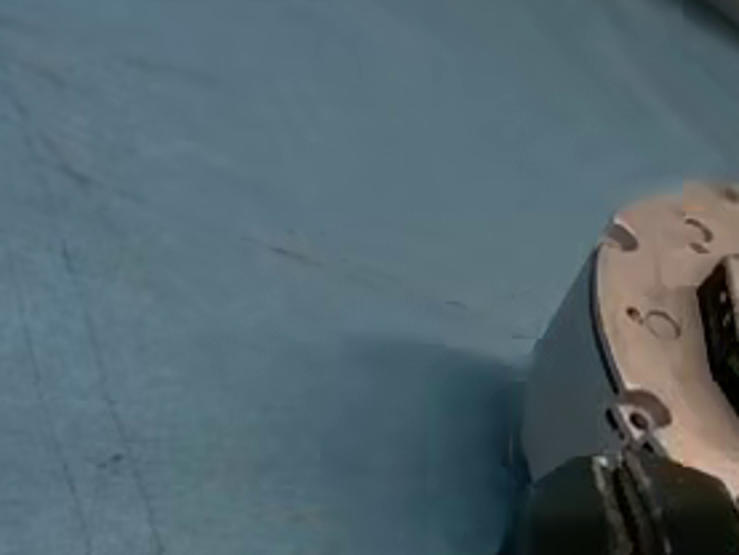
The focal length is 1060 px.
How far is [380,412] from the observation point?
168 millimetres

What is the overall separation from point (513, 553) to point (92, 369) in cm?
7.7

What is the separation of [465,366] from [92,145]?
0.073 meters

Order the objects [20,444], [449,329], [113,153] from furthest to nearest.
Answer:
[449,329] → [113,153] → [20,444]

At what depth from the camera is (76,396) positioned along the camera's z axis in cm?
13.6

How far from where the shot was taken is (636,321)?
0.139 m

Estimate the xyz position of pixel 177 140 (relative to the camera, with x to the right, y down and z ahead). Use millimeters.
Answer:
(-32, -23, 190)

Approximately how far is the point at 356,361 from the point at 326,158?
56 mm

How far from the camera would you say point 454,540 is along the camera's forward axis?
15.7 centimetres

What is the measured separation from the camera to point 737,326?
0.137 meters

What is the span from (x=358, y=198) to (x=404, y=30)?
9.8 cm

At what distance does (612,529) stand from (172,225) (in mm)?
109

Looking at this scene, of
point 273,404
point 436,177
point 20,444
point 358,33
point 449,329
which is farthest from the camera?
point 358,33

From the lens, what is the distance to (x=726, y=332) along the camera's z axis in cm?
13.8

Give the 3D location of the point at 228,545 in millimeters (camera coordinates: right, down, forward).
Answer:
(-17, 33, 131)

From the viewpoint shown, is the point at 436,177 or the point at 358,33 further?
the point at 358,33

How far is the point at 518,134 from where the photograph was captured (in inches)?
11.53

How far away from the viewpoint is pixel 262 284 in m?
0.174

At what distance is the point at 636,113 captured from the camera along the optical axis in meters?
0.379

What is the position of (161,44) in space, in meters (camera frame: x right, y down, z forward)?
(-0.039, -0.044, 0.210)

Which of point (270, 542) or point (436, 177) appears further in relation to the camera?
point (436, 177)

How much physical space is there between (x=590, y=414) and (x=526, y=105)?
196mm

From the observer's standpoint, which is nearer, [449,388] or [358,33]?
[449,388]
